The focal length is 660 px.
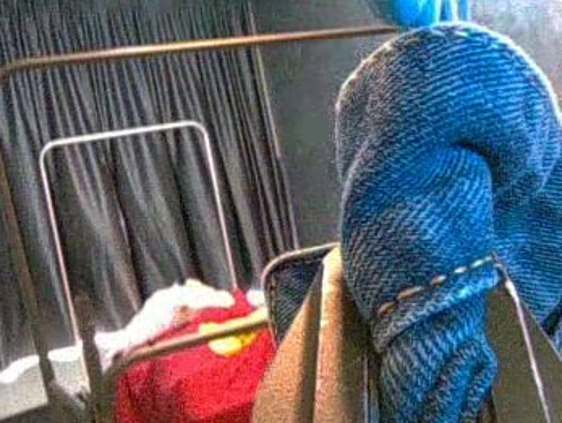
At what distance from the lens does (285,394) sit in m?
0.074

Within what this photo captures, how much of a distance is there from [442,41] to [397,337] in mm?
36

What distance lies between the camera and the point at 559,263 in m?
0.104

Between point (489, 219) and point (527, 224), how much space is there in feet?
0.080

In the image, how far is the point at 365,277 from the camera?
0.250 feet

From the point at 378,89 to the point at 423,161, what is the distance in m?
0.011

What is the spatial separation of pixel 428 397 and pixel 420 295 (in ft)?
0.035

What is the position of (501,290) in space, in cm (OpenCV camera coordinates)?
(2.6, 0.9, 7.6)

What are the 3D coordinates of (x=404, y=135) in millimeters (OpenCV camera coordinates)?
(15, -9, 77)

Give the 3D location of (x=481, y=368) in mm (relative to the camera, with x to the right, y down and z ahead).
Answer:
(21, 17, 70)

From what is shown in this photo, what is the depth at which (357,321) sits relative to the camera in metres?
0.078

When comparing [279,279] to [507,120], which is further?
[279,279]

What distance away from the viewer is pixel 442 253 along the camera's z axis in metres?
0.074

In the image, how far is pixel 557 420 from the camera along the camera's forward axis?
67 mm

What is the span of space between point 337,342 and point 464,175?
2.4 cm

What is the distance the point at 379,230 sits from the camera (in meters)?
0.076

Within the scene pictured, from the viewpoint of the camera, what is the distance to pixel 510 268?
10.0cm

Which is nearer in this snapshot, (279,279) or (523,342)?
(523,342)

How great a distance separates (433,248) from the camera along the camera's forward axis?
0.074 metres

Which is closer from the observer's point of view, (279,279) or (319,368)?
(319,368)

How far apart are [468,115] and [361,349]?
0.030 m
